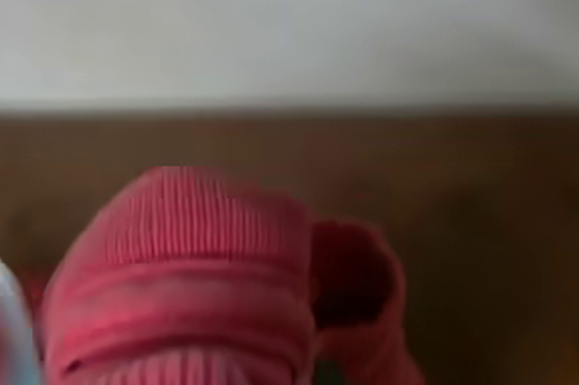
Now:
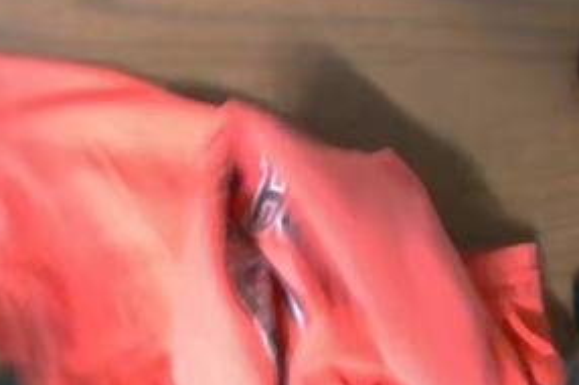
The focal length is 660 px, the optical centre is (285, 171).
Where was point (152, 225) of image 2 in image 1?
out of view
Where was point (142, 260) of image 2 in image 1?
out of view
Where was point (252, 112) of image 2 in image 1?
hidden
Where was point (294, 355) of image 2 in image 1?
out of view
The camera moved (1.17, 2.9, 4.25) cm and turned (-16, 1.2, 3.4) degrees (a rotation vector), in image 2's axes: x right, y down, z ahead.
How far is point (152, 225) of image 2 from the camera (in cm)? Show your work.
Match in image 1: out of view, so can't triangulate
Depth by eye ≈ 39.3 cm
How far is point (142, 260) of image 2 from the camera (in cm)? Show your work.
Match in image 1: out of view, so can't triangulate
Depth by eye ≈ 38.9 cm
